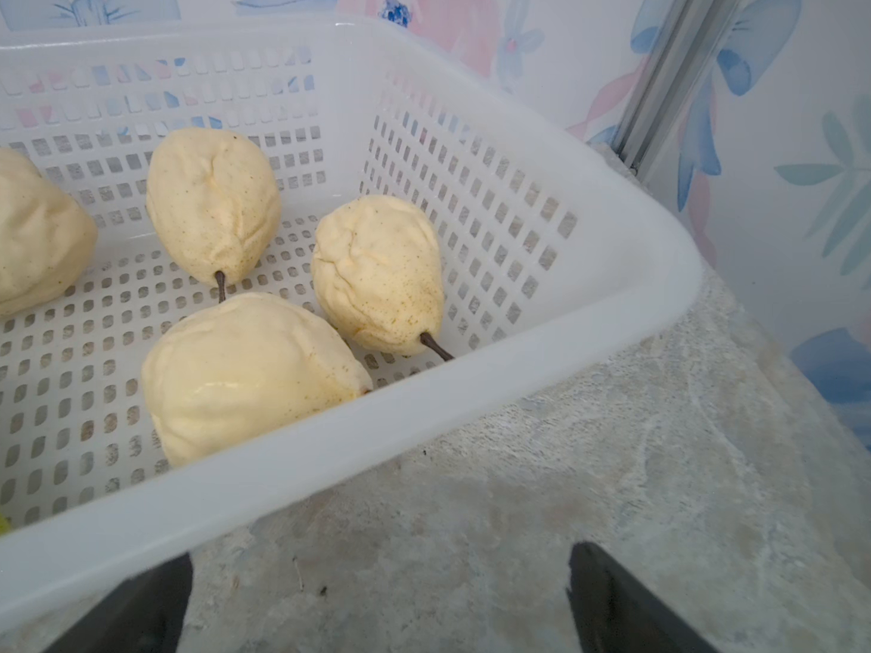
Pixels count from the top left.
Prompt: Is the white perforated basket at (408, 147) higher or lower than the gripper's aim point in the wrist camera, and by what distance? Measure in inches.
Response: Up 3.0 inches.

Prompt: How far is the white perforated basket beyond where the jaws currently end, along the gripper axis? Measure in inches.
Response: 7.7 inches.

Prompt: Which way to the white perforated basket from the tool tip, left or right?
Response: Right.

